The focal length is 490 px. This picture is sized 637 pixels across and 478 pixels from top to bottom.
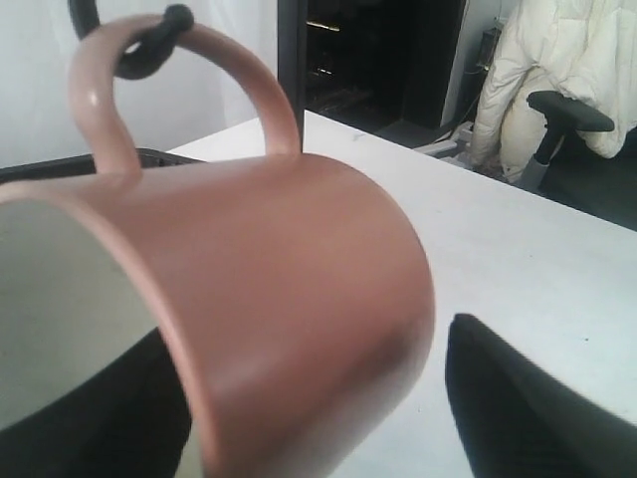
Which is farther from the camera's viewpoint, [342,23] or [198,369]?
[342,23]

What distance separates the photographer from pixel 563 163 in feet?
4.57

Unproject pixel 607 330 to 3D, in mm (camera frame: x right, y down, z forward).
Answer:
(254, 98, 431)

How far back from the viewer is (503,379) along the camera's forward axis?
3.47 inches

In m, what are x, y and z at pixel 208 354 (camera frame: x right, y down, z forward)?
(-0.017, 0.022, 0.077)

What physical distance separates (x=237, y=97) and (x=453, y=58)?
5.148 ft

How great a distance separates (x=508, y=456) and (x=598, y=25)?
1.41 metres

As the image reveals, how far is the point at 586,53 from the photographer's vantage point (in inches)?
48.64

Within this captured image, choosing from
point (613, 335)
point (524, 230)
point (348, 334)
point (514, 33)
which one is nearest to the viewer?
point (348, 334)

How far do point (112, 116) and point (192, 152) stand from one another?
621 mm

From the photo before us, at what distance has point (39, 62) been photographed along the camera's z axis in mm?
528

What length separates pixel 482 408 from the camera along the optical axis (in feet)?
0.32

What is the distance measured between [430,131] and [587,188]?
1.11 meters

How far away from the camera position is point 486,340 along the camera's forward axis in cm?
10.0

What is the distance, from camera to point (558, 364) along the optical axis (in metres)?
0.40

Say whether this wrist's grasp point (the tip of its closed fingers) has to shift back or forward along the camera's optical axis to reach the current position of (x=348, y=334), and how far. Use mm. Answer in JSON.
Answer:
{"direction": "back", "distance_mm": 20}

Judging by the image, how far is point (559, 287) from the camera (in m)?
0.48

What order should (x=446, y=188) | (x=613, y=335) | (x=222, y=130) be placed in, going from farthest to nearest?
(x=222, y=130), (x=446, y=188), (x=613, y=335)

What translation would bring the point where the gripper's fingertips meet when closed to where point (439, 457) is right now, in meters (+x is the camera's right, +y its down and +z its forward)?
(0.079, 0.125, 0.204)

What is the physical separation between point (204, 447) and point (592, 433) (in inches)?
2.22

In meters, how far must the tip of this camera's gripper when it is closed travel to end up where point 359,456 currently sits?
0.24

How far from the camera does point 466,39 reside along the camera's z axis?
204.3cm

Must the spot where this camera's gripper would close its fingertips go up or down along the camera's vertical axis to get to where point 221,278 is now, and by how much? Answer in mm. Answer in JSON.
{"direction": "up", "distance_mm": 21}

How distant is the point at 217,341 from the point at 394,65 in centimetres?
244.9

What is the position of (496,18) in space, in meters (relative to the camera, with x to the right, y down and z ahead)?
(0.755, -0.835, 2.079)

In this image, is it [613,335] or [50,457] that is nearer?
[50,457]

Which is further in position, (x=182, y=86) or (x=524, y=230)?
(x=182, y=86)
